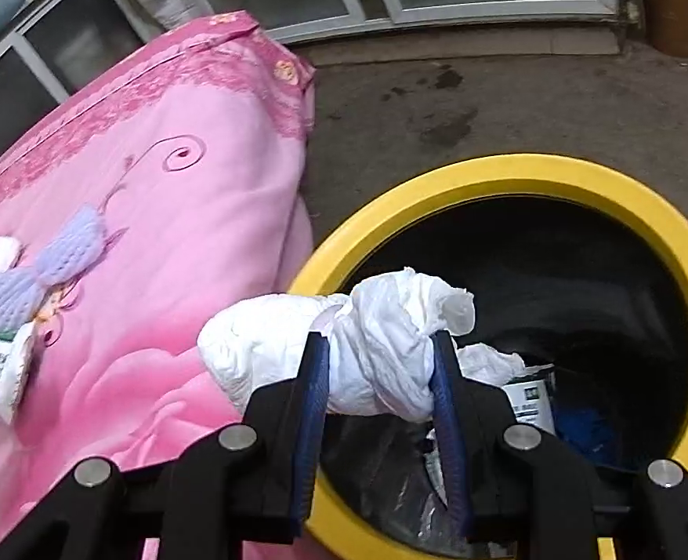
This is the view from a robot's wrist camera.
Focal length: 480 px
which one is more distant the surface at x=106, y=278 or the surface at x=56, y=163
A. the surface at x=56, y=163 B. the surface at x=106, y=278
A
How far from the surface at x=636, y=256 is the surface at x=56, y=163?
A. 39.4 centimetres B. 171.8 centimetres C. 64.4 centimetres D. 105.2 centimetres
C
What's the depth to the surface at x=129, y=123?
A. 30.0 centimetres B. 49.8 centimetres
B
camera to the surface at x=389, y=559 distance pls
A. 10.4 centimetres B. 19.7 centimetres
B
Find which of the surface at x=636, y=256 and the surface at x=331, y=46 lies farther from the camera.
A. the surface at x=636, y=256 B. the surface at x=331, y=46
B
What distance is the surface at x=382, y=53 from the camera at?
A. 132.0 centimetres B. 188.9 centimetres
A
